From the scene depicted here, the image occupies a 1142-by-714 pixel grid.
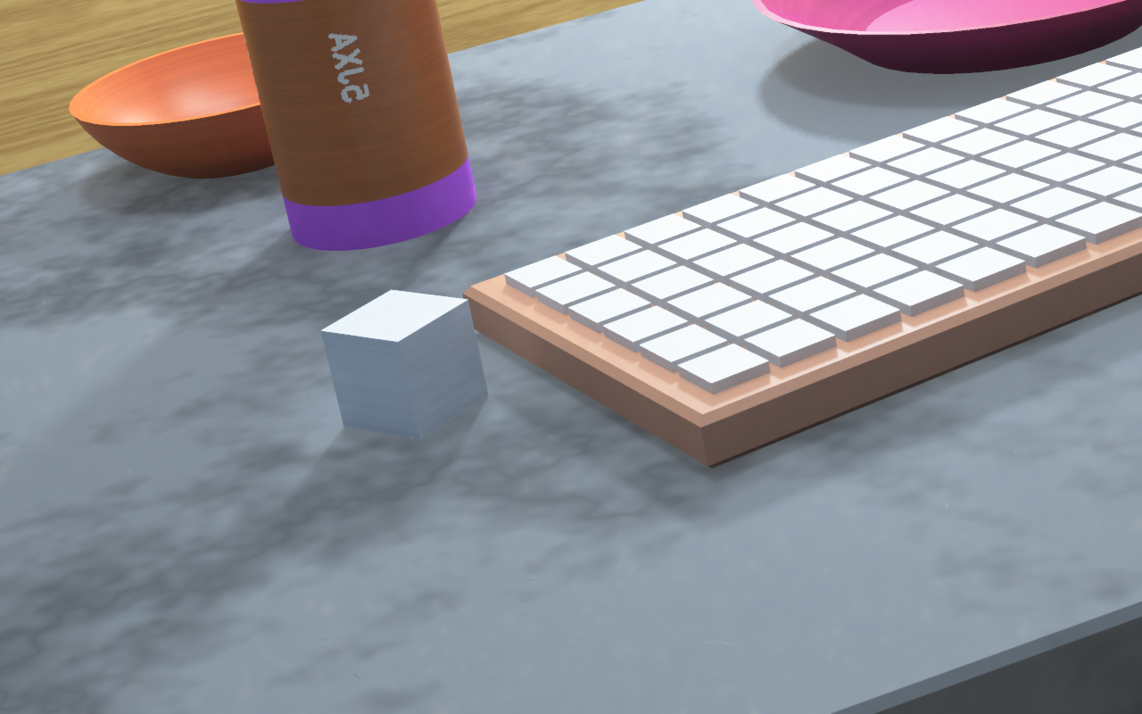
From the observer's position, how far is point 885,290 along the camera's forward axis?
0.596 m

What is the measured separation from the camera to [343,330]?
0.610m

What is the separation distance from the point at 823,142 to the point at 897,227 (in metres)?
0.135

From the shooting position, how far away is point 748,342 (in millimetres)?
582

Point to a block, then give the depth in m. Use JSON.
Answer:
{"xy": [405, 363], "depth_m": 0.599}

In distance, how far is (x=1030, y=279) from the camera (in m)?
0.594

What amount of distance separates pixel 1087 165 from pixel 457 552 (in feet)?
0.722

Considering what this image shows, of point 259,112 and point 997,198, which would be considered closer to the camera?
point 997,198

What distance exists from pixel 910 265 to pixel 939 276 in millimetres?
12

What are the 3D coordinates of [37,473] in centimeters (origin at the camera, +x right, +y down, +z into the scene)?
(-14.0, 3.1, 63.2)

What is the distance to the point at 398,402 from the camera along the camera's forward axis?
606 mm

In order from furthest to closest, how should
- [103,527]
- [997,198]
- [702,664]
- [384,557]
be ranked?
1. [997,198]
2. [103,527]
3. [384,557]
4. [702,664]

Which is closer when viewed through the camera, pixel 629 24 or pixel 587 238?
pixel 587 238

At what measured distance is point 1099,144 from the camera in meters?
0.666

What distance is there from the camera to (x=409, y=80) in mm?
738

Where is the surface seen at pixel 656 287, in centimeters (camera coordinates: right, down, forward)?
(2.2, -1.8, 62.7)

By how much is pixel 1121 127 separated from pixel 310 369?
237 mm

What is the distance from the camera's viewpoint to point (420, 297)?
2.042 ft
